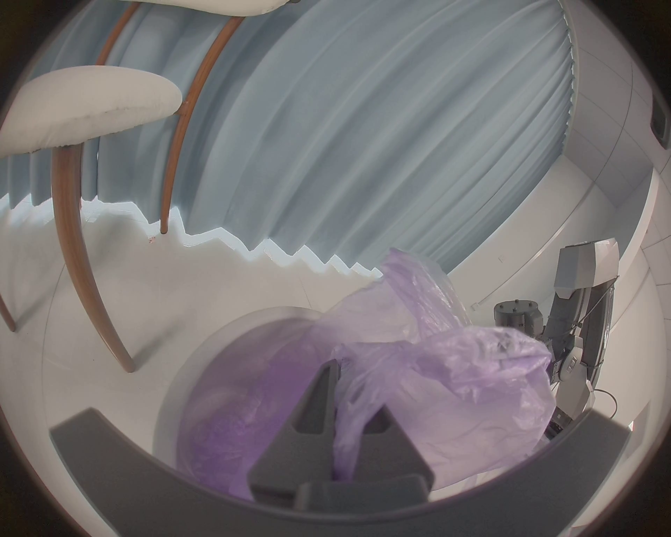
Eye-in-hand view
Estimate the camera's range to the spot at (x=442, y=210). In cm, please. 97.1cm
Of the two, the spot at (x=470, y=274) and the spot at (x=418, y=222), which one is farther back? the spot at (x=470, y=274)
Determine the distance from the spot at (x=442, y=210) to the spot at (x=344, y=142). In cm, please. 77.5cm
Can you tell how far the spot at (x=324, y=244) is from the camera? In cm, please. 84.4cm
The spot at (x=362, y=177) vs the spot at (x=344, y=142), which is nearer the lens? the spot at (x=344, y=142)
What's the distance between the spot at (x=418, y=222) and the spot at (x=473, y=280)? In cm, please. 172.3cm
